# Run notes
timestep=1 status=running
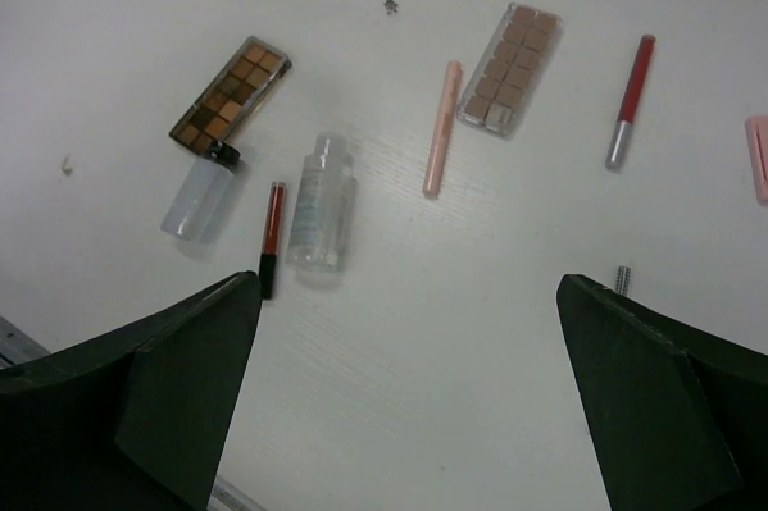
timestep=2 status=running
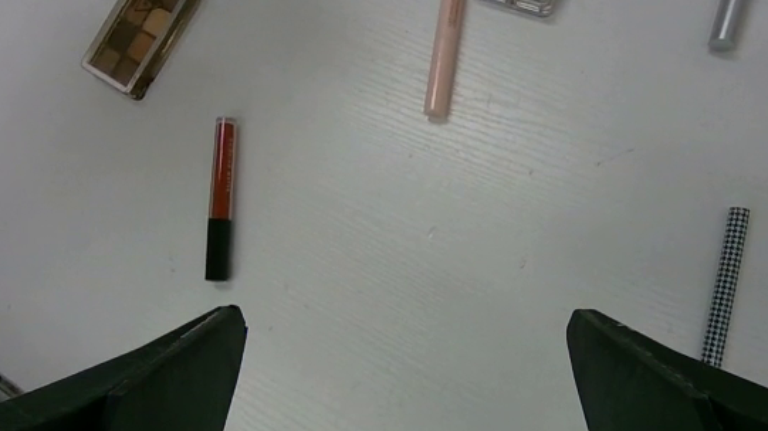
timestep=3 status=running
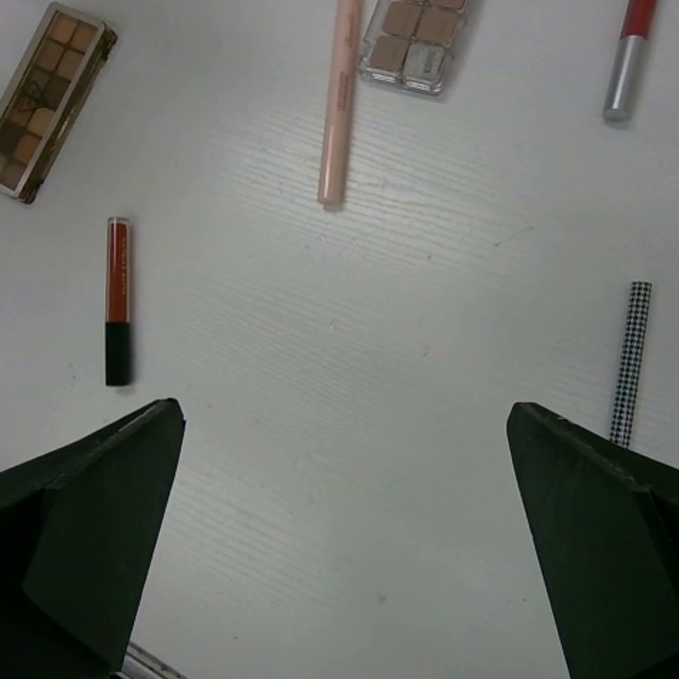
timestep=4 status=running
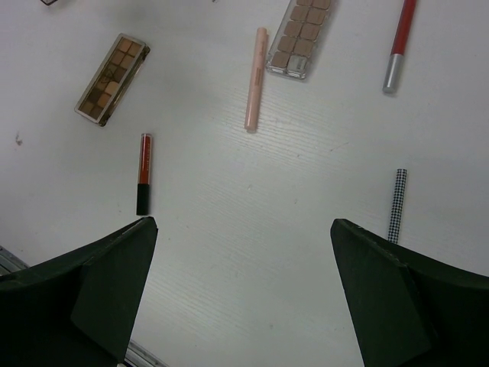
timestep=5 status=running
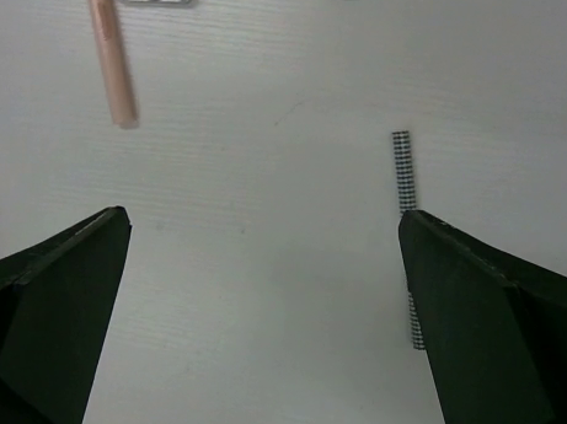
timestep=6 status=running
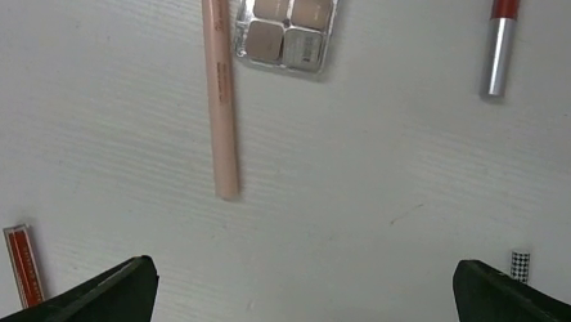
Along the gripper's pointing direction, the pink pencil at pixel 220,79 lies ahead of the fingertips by 15.0 centimeters.
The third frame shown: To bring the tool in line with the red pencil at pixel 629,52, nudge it right.
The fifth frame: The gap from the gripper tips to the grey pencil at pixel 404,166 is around 15.3 centimeters.
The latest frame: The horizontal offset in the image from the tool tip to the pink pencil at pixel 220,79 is 4.6 centimeters left.
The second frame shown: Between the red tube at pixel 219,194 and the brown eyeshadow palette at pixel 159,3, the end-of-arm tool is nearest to the red tube.
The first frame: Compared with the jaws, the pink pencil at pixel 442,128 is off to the right.
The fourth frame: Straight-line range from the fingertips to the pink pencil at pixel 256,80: 25.1 centimeters.
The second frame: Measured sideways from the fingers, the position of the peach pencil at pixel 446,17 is 2.4 centimeters right.
